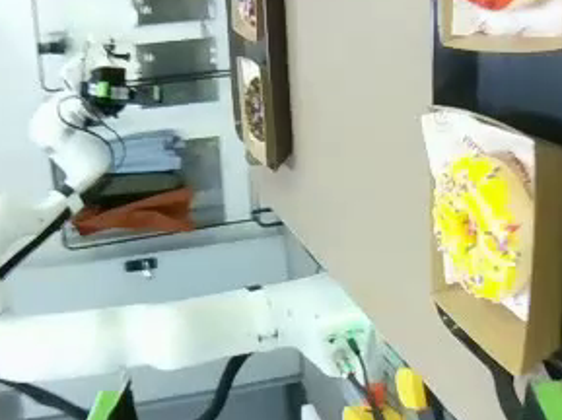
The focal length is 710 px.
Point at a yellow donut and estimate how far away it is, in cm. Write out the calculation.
Location: (483, 203)
Endpoints: (484, 156), (484, 298)
Size in pixels = 298 - 156 = 142 px
Physical size ~ 8.9 cm
Depth = focal length * physical size / size in pixels = 710 * 8.9 / 142 = 44.5 cm
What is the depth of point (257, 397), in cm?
506.6
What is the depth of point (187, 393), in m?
4.824
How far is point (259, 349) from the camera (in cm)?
115.4
